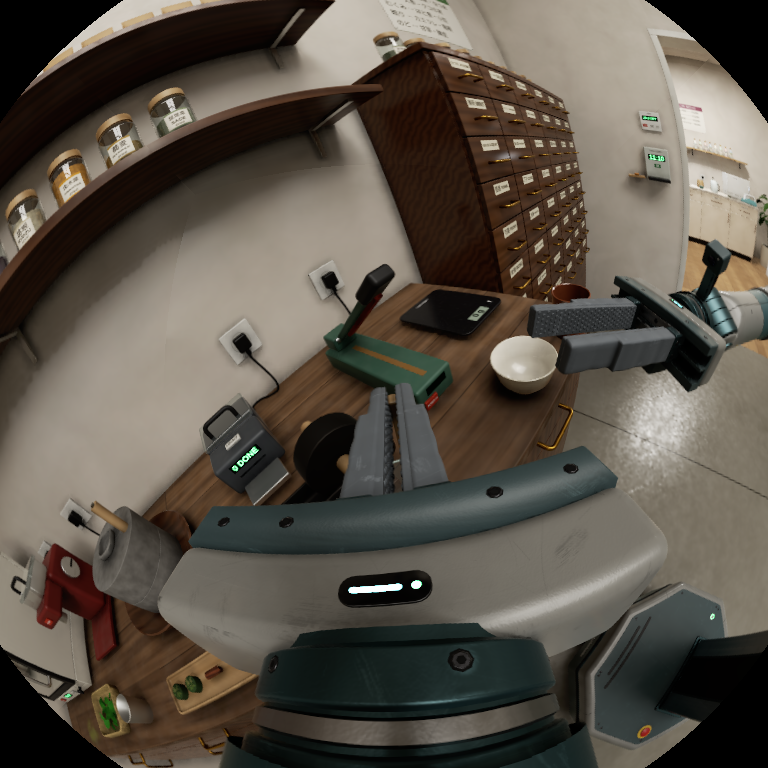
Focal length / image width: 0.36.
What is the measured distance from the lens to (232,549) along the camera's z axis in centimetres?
6.2

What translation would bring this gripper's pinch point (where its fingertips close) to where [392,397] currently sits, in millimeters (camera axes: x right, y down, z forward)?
(-1, -3, -13)

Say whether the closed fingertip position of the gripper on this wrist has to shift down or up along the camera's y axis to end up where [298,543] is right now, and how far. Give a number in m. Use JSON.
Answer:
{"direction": "down", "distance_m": 0.029}

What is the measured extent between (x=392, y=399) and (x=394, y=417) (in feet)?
0.05

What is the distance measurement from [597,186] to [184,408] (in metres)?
2.32

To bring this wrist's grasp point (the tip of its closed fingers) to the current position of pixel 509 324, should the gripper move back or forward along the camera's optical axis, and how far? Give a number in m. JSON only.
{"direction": "forward", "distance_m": 0.355}

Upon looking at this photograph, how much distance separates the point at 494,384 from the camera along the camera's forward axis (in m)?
0.46

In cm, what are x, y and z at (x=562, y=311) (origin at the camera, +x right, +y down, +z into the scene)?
(13.4, -5.5, 17.6)

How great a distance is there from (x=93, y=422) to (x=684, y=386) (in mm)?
968

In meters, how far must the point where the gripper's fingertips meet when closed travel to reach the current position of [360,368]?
0.34

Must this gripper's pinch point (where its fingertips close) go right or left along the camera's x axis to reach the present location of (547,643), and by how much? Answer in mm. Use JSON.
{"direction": "right", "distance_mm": 29}

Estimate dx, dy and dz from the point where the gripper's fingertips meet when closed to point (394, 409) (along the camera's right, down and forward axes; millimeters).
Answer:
(0, 6, -12)

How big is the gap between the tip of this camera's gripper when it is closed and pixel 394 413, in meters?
0.01

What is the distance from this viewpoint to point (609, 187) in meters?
1.03

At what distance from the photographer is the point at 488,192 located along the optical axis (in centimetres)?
55.9

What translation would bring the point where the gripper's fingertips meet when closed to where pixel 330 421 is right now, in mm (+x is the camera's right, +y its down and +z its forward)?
(-73, 34, 130)

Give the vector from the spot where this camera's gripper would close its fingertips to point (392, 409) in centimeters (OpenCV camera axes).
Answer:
(-0.1, 0.6, -1.2)

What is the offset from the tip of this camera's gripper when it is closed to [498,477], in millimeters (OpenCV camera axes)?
(25, 14, -137)

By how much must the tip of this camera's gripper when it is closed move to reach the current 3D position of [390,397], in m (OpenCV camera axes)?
(-0.002, -0.003, -0.012)

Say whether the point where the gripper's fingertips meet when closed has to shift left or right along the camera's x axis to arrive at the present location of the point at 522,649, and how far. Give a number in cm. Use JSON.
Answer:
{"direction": "right", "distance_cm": 1.6}
